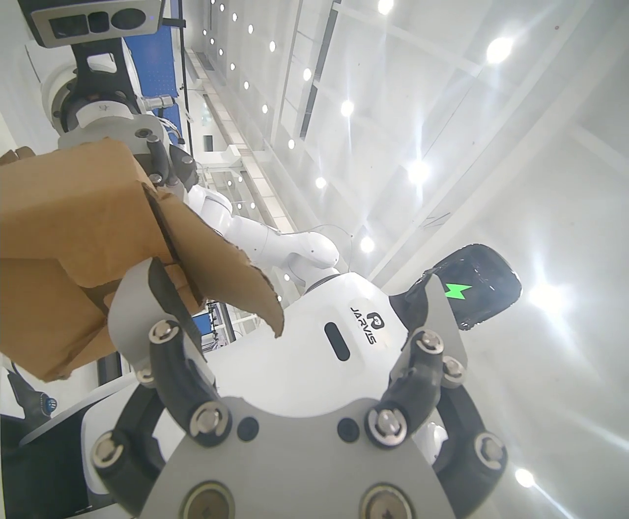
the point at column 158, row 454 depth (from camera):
6.8 centimeters
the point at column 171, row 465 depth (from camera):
4.9 centimeters
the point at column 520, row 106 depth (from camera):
276.2 centimeters
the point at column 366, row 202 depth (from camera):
492.2 centimeters
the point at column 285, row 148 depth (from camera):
629.6 centimeters
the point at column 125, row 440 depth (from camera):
6.2 centimeters
